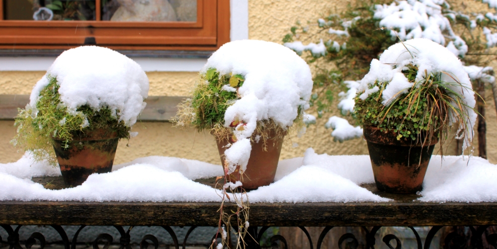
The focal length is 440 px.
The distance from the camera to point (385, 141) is 1003mm.
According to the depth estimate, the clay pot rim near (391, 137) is 993mm from the camera.
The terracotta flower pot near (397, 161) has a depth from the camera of 1014mm.
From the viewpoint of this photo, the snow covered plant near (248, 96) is 946mm away.
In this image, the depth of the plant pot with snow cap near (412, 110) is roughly 957mm.
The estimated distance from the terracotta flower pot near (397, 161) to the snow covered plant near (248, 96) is 384mm.
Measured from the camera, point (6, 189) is 990mm away.
